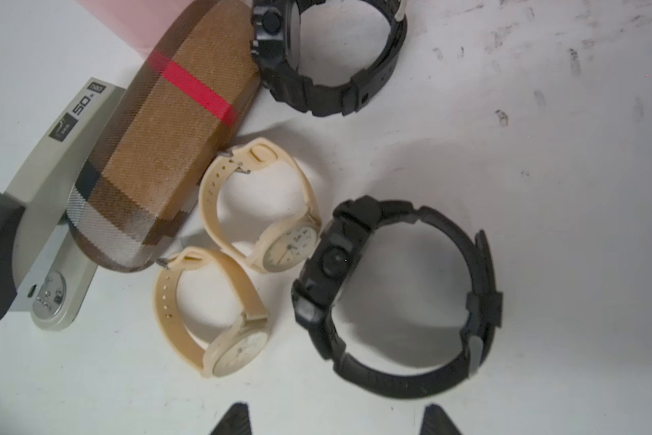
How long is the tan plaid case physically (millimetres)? Around 155 millimeters, longest side.
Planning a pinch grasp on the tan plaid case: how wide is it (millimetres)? Somewhere near 58 millimeters.
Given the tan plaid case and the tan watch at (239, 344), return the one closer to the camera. The tan watch is nearer.
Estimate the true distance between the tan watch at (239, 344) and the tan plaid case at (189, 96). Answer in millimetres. Around 121 millimeters, point to point.
